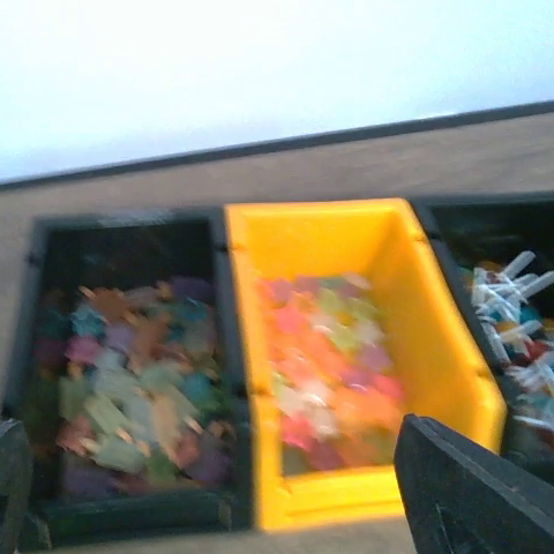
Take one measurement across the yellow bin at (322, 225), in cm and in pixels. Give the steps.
Actual size ≈ 18.2 cm
Edges: (354, 201), (385, 516)
Size in pixels = √((385 − 354)² + (516 − 201)²) = 317 px
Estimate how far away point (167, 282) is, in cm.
32.6
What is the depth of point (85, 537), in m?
0.218
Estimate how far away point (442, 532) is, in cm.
8.0
